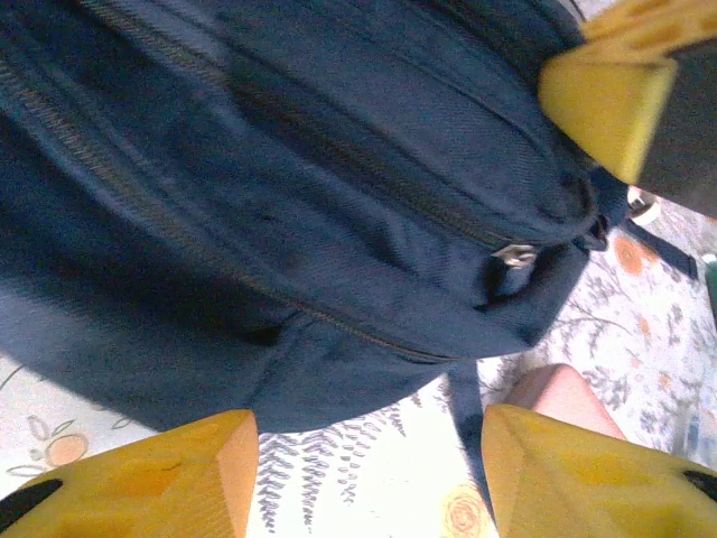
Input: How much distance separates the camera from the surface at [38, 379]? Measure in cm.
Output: ~16.8 cm.
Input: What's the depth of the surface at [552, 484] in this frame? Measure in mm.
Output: ~61 mm.
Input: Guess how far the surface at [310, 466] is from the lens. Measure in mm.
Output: ~206 mm.
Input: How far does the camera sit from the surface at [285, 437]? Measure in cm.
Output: ~20.5 cm.
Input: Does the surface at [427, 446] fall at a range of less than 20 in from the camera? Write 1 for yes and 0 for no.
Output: 1
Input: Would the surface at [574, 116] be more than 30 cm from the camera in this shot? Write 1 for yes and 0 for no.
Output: 0
